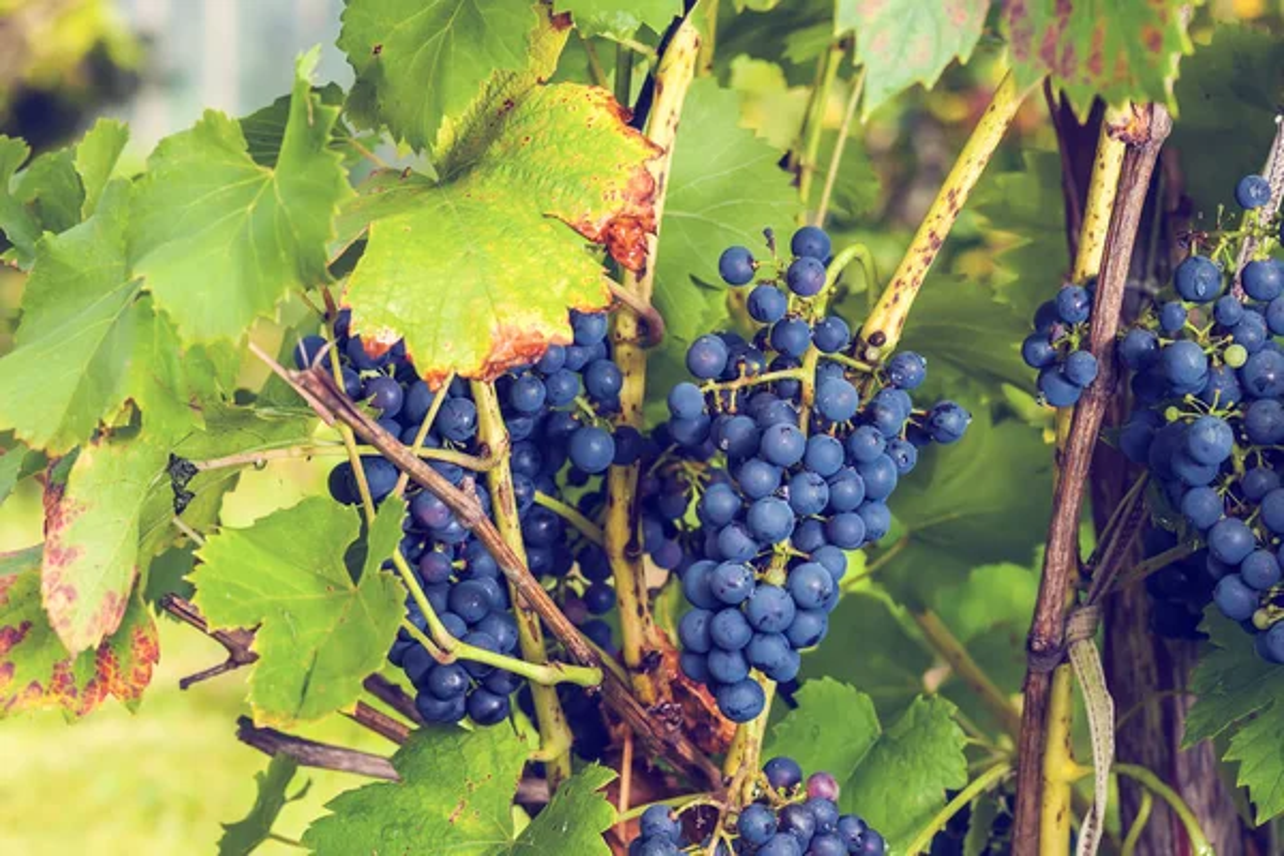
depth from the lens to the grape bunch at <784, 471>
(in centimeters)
About 76.5 cm.
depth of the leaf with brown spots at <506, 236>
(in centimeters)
About 74.6 cm.
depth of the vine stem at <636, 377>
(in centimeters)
About 83.1 cm.
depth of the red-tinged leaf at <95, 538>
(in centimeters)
About 75.6 cm.
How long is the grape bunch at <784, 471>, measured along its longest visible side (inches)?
About 6.8 in.
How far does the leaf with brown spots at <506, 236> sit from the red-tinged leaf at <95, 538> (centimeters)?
About 17.6 cm.
